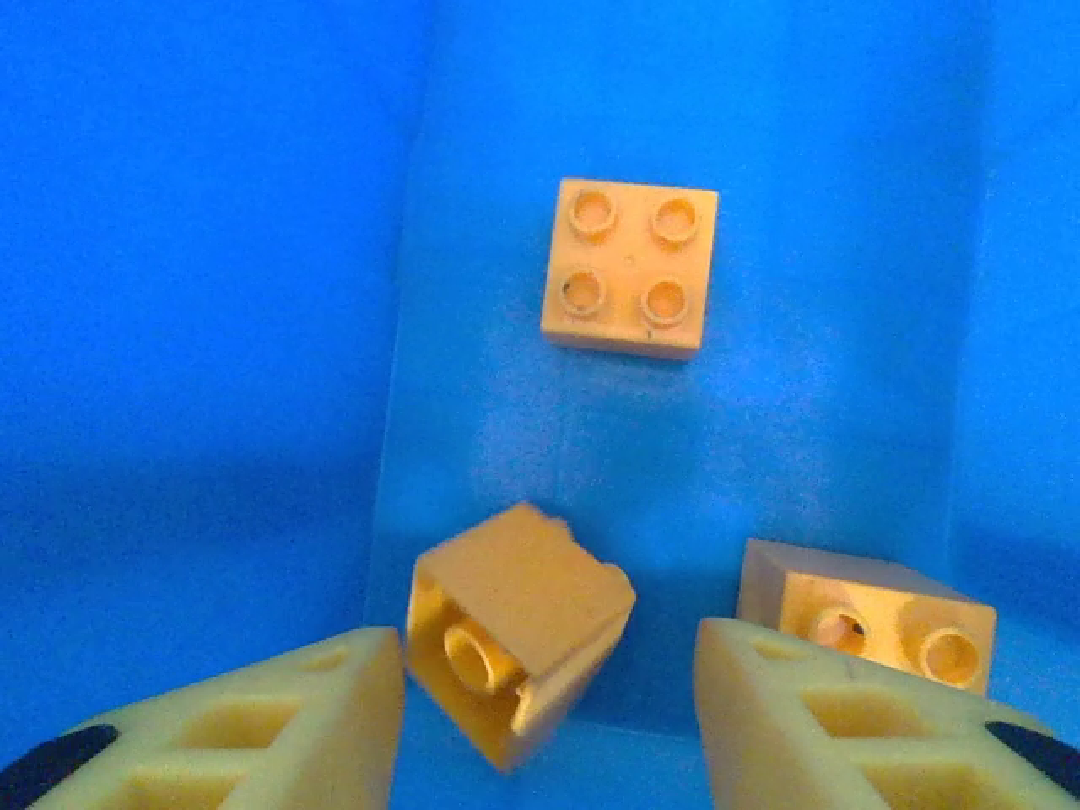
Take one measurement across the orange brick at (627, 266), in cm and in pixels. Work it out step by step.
Real size ≈ 3.1 cm
Edge pixels: (551, 257), (707, 277)
Size in the image = √((707 − 551)² + (277 − 257)²) = 157 px
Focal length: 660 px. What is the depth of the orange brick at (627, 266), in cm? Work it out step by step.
Depth = focal length × real size ÷ size in the image = 660 × 3.1 ÷ 157 = 13.0 cm
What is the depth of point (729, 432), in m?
0.144
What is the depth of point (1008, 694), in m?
0.116
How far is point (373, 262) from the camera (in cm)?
14.4
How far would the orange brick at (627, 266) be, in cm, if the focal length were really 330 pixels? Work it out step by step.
Depth = focal length × real size ÷ size in the image = 330 × 3.1 ÷ 157 = 6.5 cm
